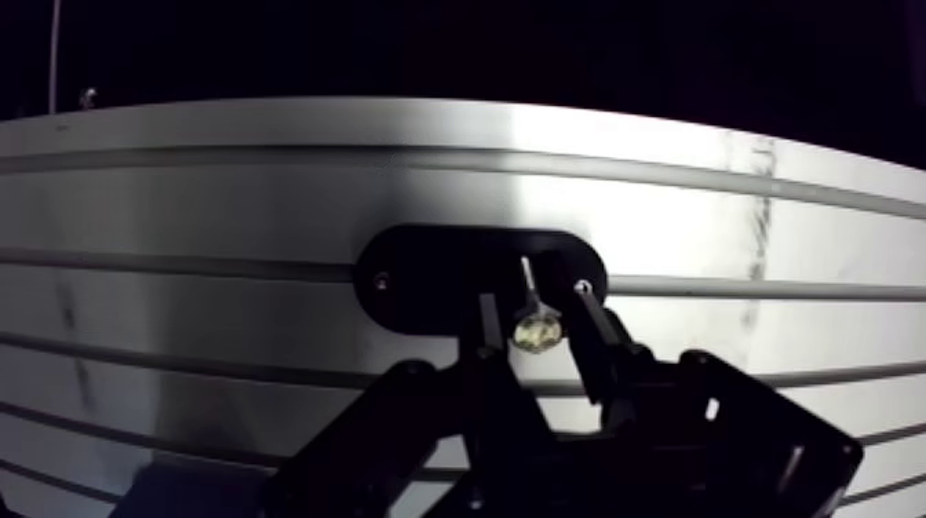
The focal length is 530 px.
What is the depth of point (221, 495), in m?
0.231
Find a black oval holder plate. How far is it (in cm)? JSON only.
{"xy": [429, 265], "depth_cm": 21.1}
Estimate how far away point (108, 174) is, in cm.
21.1
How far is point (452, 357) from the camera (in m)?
0.231
